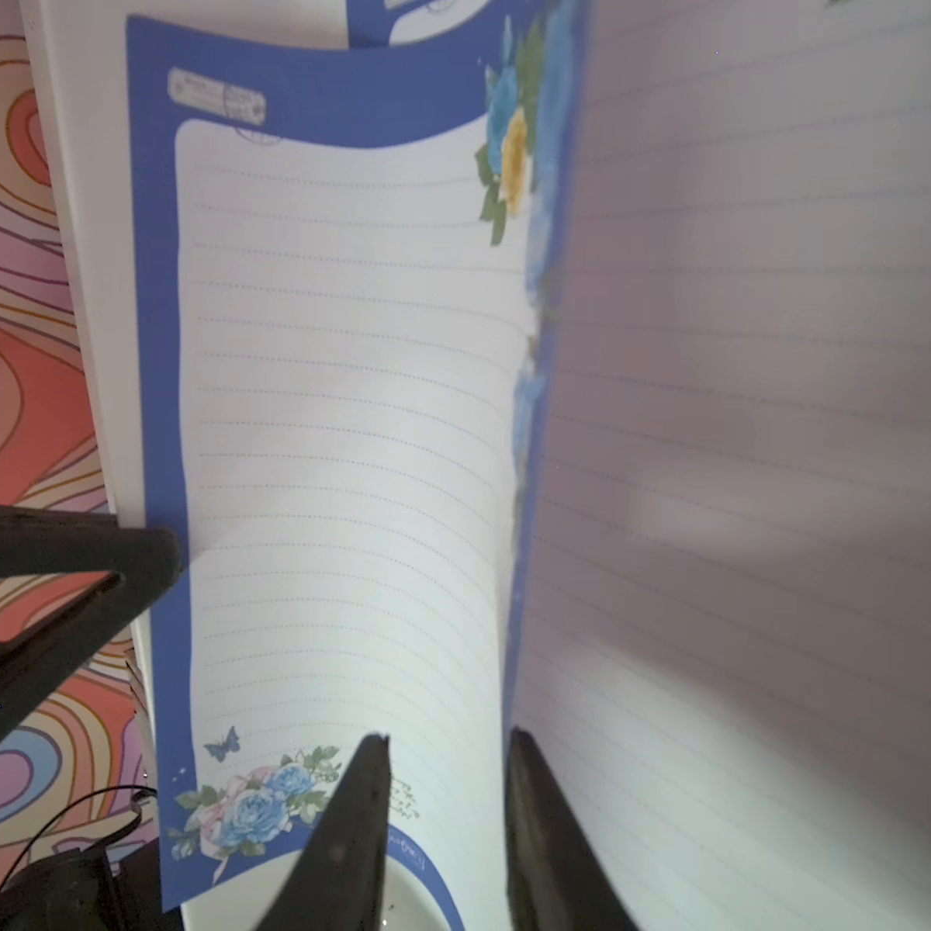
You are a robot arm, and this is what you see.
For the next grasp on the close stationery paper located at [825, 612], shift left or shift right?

Right.

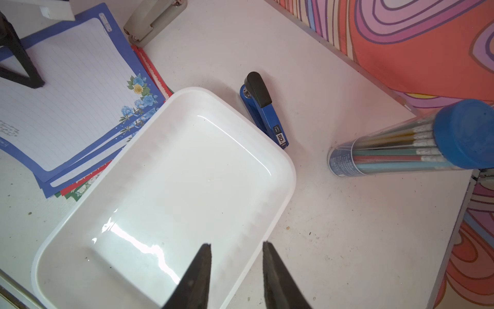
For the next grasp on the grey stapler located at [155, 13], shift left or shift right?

Left.

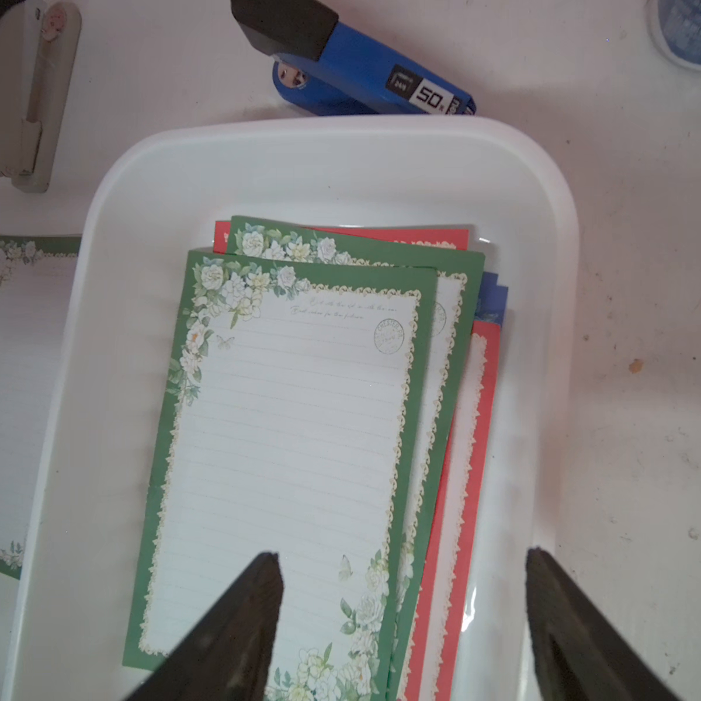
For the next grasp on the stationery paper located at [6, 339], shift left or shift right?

Left.

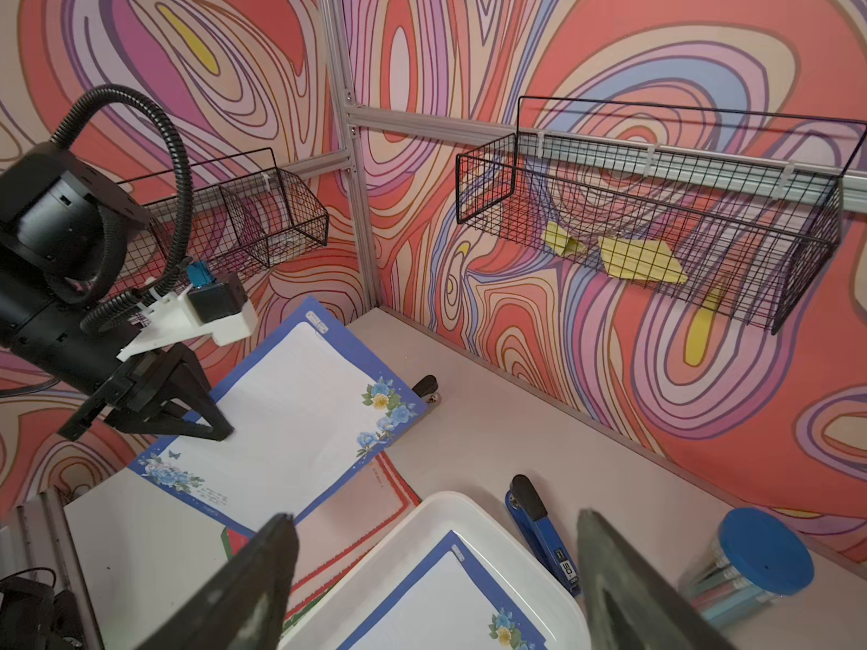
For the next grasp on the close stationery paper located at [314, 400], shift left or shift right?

Left.

